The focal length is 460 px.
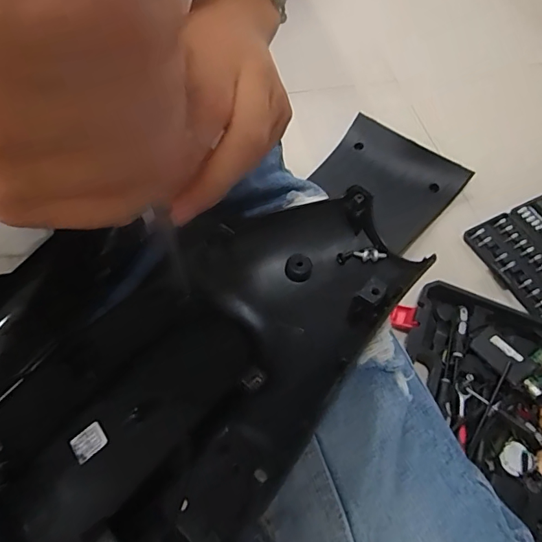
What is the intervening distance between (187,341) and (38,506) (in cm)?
11.6

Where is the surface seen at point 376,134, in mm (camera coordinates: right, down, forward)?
(245, -322, 1073)

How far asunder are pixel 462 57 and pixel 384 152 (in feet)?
3.603

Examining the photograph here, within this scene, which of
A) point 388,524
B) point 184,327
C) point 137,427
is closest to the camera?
point 388,524

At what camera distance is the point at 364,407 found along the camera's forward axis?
0.263 metres

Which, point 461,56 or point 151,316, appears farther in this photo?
point 461,56

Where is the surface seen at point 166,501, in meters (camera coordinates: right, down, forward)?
(-0.054, 0.118, 0.241)

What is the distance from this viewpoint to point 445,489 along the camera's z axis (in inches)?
10.05

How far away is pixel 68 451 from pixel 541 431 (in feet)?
2.410

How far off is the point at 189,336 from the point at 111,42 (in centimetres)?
20.4

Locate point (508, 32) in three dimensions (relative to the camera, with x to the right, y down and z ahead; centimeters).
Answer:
(87.3, -88.2, 168.7)

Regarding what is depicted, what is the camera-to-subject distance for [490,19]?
1742 mm

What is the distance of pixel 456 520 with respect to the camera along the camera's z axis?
24.5 centimetres

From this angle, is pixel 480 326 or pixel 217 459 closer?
pixel 217 459

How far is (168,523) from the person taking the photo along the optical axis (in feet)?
0.764

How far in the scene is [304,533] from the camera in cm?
25.4

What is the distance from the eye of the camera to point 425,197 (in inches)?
40.71

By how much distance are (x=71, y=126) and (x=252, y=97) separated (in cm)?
10.4

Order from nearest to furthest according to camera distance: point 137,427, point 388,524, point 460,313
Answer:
point 388,524, point 137,427, point 460,313

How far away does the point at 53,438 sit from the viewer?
263 millimetres

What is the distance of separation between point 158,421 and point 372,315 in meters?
0.137

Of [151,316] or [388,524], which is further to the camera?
[151,316]

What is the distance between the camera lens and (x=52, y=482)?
9.94 inches
